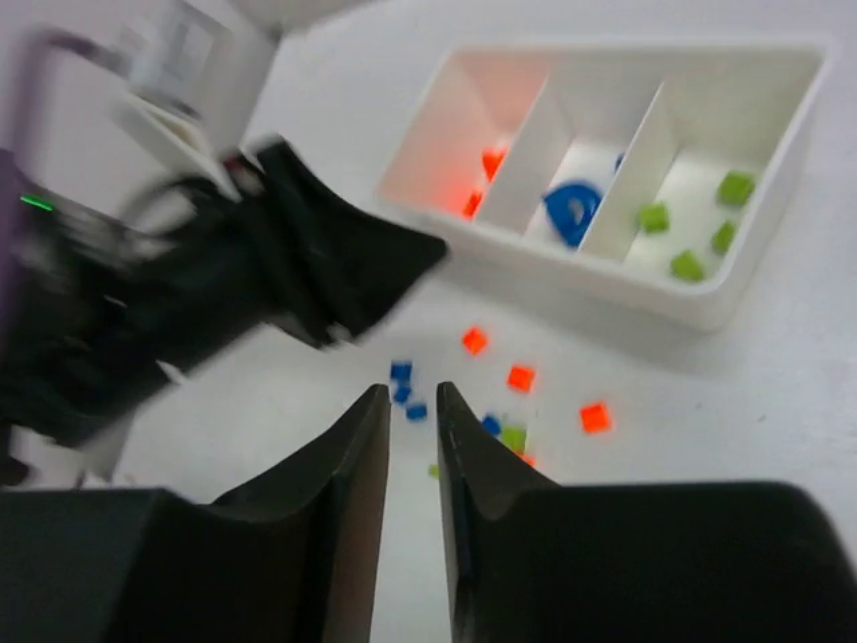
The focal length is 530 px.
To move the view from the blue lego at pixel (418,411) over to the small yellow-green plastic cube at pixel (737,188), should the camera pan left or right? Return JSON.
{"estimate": "right"}

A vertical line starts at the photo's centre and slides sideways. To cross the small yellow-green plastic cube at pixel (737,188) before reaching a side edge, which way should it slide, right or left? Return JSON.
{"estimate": "right"}

